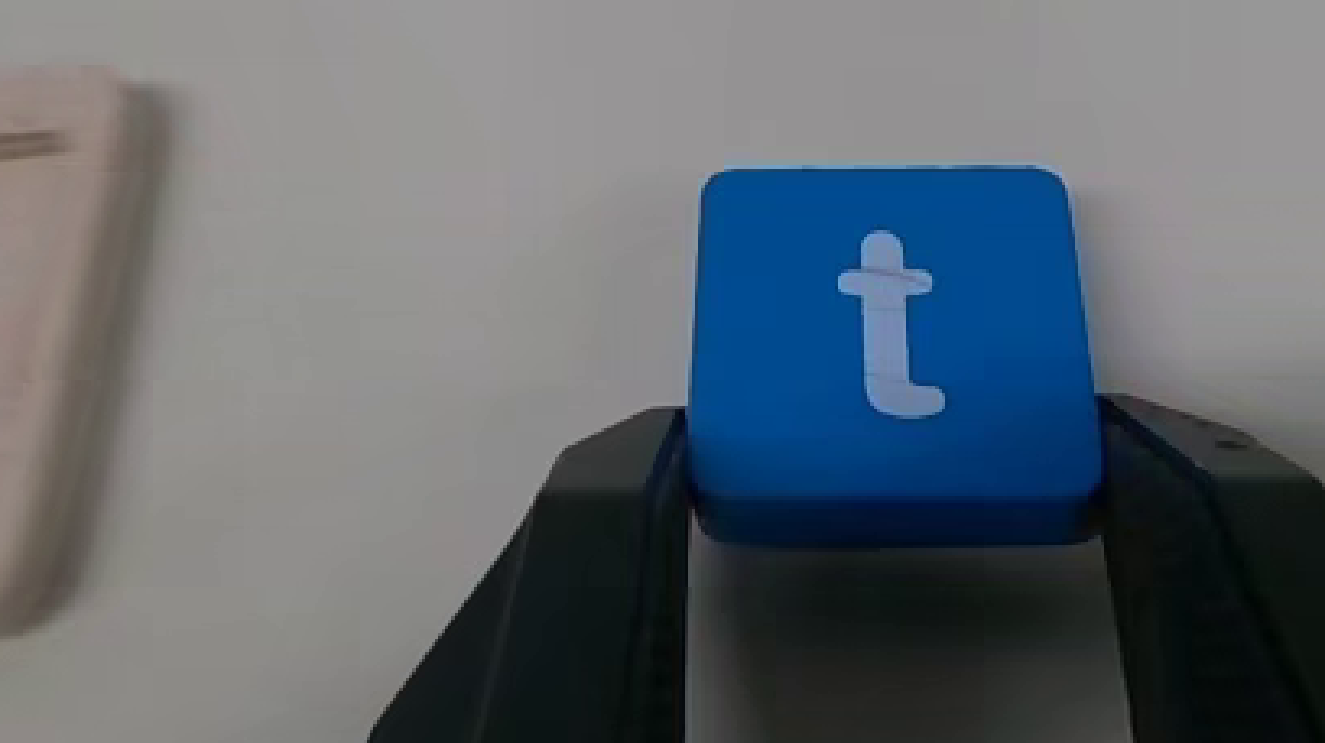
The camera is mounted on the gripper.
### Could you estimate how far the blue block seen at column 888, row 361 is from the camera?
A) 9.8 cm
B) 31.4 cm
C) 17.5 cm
A) 9.8 cm

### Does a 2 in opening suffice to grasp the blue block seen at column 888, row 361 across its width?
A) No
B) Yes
B) Yes

